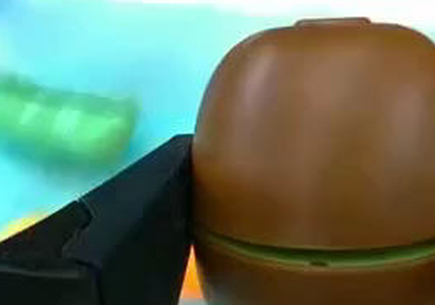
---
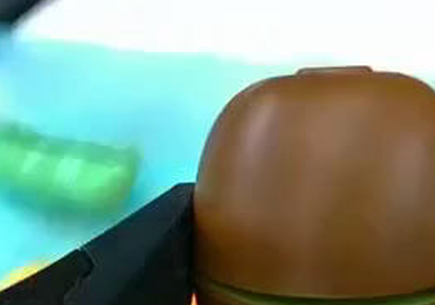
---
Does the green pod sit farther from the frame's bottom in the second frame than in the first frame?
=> no
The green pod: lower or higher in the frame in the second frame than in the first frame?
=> lower
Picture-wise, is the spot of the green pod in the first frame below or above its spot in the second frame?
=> above
